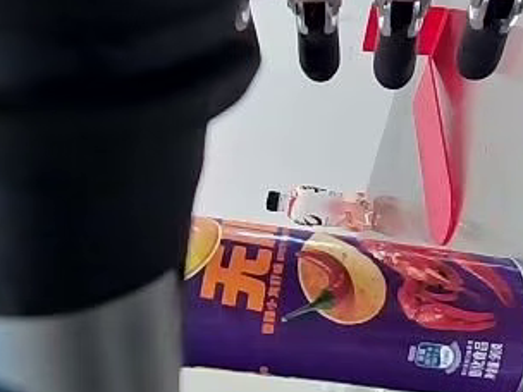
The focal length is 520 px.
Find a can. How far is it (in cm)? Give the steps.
Position in the image: (281, 301)
Opposite edges: (356, 381), (373, 240)
Span in the image = sqrt((373 - 356)^2 + (381 - 240)^2) = 142 px
Real span ≈ 6.2 cm
Depth = focal length * real span / span in the image = 520 * 6.2 / 142 = 22.7 cm
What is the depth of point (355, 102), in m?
0.81
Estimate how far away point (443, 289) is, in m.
0.23
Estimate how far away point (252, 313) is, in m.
0.21
